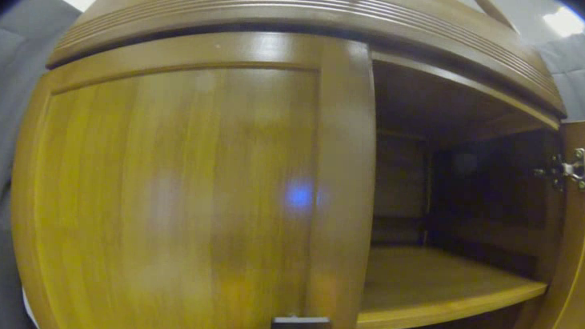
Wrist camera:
Of pixel (163, 255) and pixel (453, 231), the camera is farther from pixel (453, 231).
The z-distance from the camera to pixel (173, 90) is 5.4 inches.
Seen from the camera, pixel (321, 250) lies at a depth of 5.2 inches.
Of pixel (482, 250) and pixel (307, 148), the one in front from the camera's view is pixel (307, 148).
Pixel (406, 166) is at a depth of 20.5 inches.
